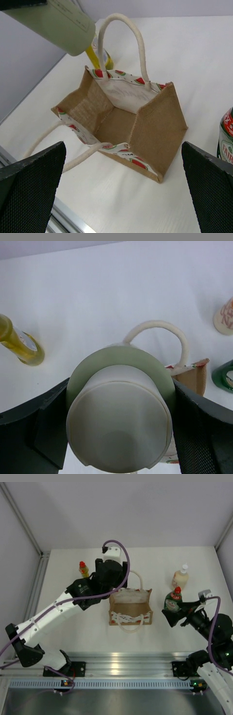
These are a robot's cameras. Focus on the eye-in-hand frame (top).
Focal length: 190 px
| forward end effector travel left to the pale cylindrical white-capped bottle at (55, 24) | 0.192 m. |
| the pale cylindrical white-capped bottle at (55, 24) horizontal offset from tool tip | Left: 0.098 m. |
